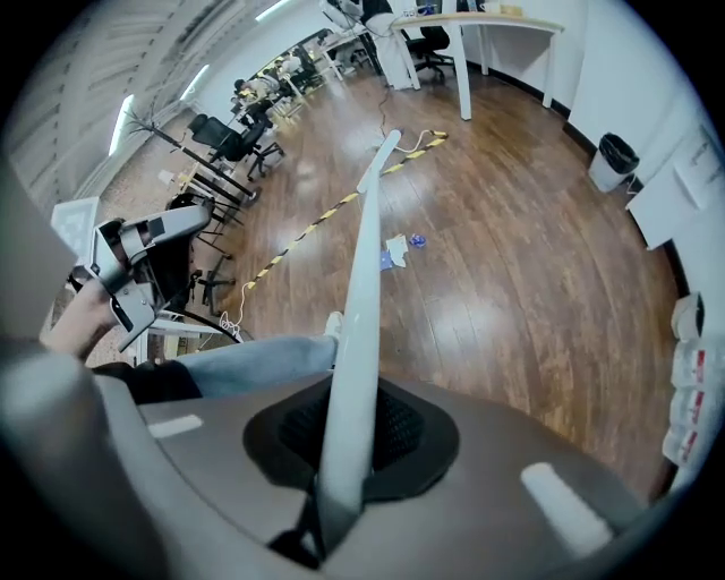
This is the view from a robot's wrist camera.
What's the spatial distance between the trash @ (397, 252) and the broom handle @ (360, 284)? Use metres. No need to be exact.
0.76 metres

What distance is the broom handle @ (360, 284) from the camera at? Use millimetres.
116 millimetres

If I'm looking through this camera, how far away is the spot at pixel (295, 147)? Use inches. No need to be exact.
68 inches

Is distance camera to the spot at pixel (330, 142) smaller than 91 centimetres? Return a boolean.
false

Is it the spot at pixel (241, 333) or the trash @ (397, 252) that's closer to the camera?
the trash @ (397, 252)

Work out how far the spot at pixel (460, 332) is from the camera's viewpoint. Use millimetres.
633 millimetres

